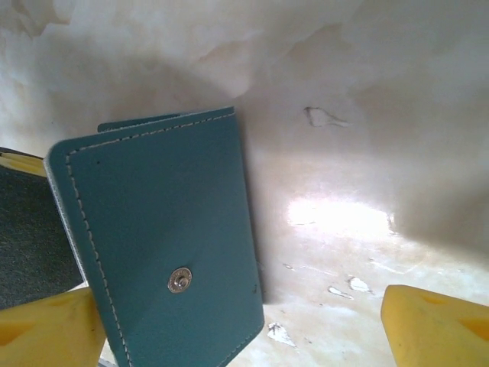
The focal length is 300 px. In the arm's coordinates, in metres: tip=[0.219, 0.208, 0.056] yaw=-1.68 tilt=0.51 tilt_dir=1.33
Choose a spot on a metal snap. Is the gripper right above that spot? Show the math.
Metal snap: pixel (180, 278)
Where the gripper would land: (298, 231)
Gap right in the picture ≈ -0.026 m
Gap up in the picture ≈ -0.002 m
Picture right, in the arm's axes = (cos(yaw), sin(yaw)) = (cos(-1.68), sin(-1.68)) = (-0.109, -0.994)
Picture up, in the arm's axes = (-sin(yaw), cos(yaw)) = (0.994, -0.109)
Move = gap right × picture right + gap up × picture up = -0.026 × (-0.109, -0.994) + (-0.002) × (0.994, -0.109) = (0.001, 0.026) m
Goal = tip + move = (0.219, 0.208) + (0.001, 0.026) = (0.220, 0.234) m
Length of the move = √(0.001² + 0.026²) = 0.026 m
Lined up (within 0.02 m)? 0.026 ≥ 0.02, so no
